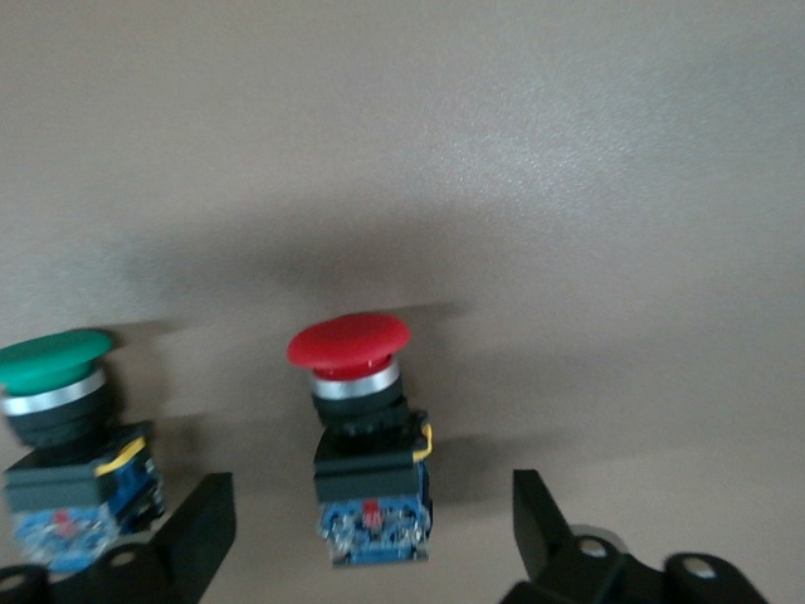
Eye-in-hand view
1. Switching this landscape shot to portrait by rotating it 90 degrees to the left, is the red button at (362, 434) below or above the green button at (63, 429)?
Above
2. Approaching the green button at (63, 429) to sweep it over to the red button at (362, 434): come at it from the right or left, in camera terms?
Left
